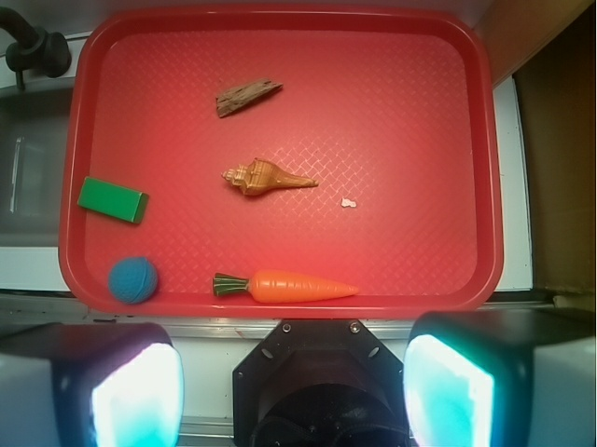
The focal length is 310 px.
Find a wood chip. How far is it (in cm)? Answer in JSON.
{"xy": [248, 97], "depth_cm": 28.8}
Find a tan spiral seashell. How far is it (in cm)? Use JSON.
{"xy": [264, 177], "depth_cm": 27.1}
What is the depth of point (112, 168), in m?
0.293
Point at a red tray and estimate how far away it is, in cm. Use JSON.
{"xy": [466, 140], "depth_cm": 29.7}
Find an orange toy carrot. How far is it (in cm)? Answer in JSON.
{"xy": [293, 287], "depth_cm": 26.4}
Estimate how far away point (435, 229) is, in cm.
28.7
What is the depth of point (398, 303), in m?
0.272
